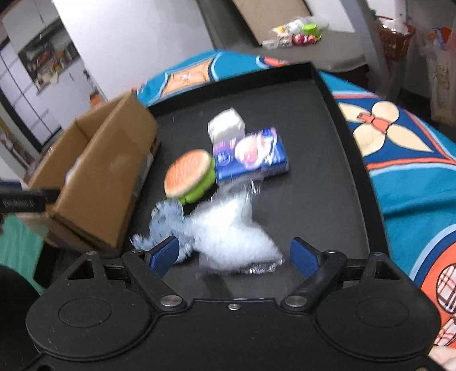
Q1. Camera distance of the purple tissue pack in cm?
A1. 20.6 centimetres

Q2. The purple tissue pack length in cm?
A2. 7.1 centimetres

Q3. 3.1 centimetres of clearance, enough for the burger-shaped plush at (190, 175)? (yes/no)
A3. no

Q4. Estimate how far from the lens the black tray is. I need it in cm.
A4. 17.8 centimetres

